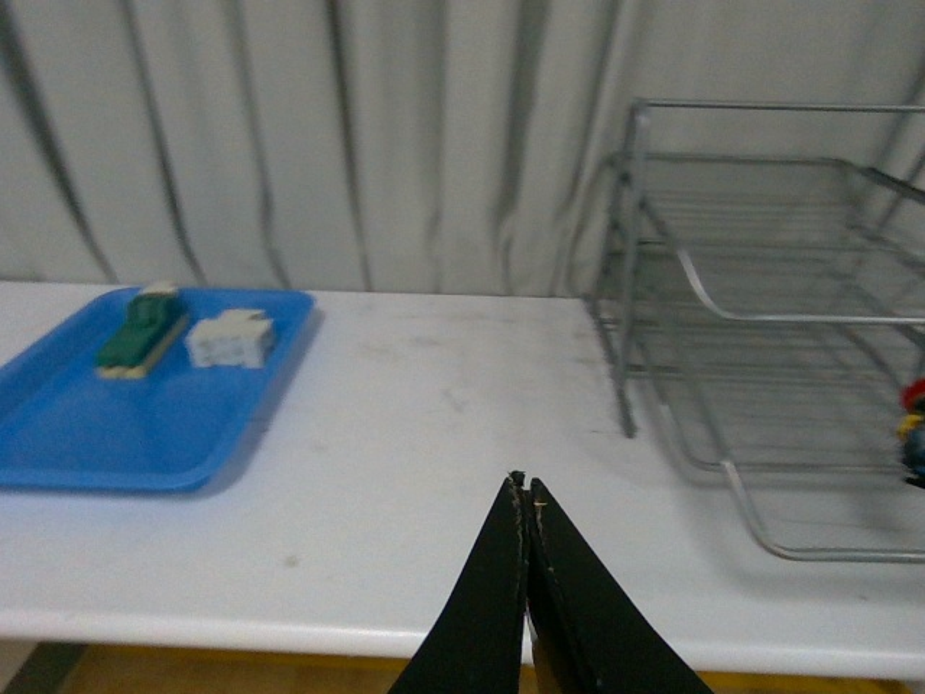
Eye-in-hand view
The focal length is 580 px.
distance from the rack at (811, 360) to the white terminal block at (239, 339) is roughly 60.3 centimeters
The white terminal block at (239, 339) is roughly 8.6 centimeters across.
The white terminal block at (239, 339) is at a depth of 58.2 centimeters.
